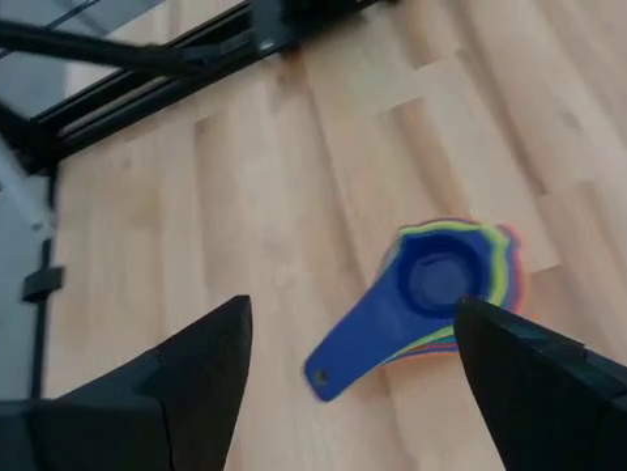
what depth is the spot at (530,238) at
roughly 29.3 centimetres
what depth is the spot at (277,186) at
roughly 39.2 centimetres
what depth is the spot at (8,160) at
roughly 46.6 centimetres
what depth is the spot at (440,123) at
roughly 35.2 centimetres
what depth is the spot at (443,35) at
roughly 38.1 centimetres
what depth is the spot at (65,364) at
roughly 41.2 centimetres
